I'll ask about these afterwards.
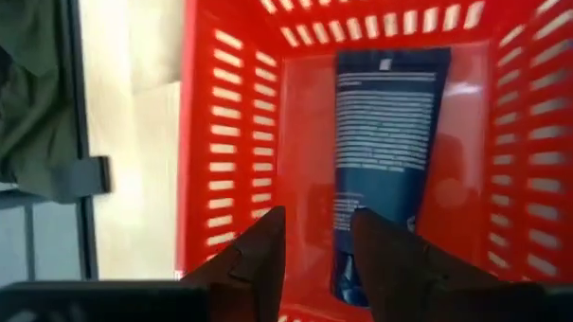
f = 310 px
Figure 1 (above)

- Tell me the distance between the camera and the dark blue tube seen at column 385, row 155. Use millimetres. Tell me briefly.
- About 133 millimeters.
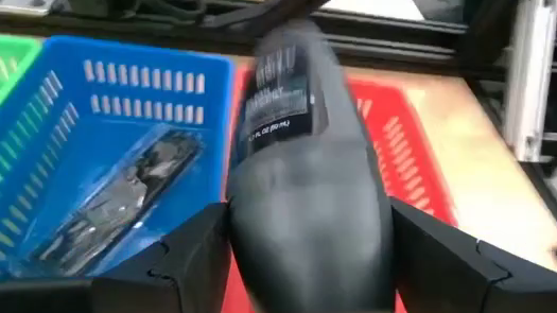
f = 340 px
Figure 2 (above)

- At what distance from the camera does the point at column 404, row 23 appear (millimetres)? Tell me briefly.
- Close to 360 millimeters.
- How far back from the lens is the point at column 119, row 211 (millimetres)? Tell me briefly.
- Maybe 191 millimeters.
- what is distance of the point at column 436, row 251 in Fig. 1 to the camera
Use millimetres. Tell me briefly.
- I'd say 70 millimeters.
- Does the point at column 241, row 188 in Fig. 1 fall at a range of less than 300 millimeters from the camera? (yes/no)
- yes
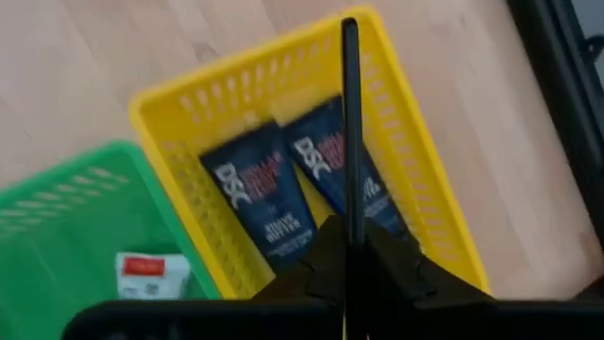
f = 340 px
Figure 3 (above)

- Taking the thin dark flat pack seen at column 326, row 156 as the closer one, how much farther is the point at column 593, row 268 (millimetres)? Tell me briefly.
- By about 76 millimeters.
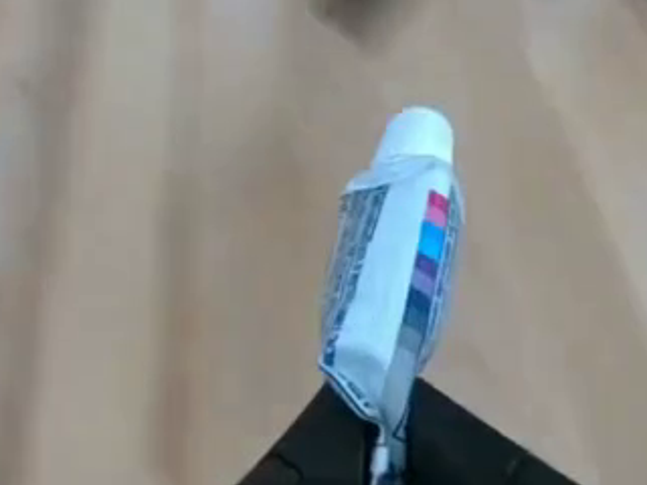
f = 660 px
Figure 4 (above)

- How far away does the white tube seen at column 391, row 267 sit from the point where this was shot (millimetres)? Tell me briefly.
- I'd say 101 millimeters.
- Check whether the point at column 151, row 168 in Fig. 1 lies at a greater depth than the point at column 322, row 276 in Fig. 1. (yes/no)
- yes
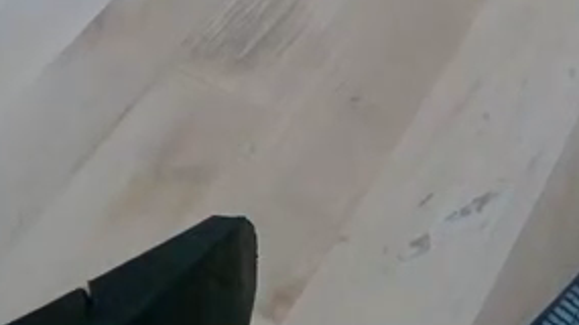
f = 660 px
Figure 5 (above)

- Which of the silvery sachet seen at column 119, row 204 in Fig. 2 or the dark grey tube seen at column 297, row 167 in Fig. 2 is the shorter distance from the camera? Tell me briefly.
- The dark grey tube, it seems.
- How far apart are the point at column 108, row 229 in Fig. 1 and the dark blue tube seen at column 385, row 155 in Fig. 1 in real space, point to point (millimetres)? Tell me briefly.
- 198 millimeters or so.
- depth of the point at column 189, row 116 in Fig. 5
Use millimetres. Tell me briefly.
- About 236 millimeters.
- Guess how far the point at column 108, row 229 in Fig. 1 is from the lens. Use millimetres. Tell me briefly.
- Maybe 218 millimeters.
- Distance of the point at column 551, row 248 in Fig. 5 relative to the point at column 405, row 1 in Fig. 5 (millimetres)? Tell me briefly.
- Best guess: 105 millimeters.
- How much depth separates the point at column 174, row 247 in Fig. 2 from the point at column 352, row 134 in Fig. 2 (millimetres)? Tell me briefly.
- by 22 millimeters
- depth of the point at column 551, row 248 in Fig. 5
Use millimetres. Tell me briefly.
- I'd estimate 172 millimeters.
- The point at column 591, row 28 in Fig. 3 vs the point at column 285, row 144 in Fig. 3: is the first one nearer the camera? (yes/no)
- no
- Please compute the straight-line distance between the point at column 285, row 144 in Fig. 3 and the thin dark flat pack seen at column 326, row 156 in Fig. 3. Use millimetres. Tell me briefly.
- Estimated: 23 millimeters.
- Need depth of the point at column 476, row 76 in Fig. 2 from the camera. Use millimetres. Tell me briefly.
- Its depth is about 352 millimeters.
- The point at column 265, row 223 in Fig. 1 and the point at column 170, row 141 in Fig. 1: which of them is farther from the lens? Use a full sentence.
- The point at column 170, row 141 in Fig. 1 sits farther back.
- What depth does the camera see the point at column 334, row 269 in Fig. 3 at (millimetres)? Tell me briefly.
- 69 millimeters or so.
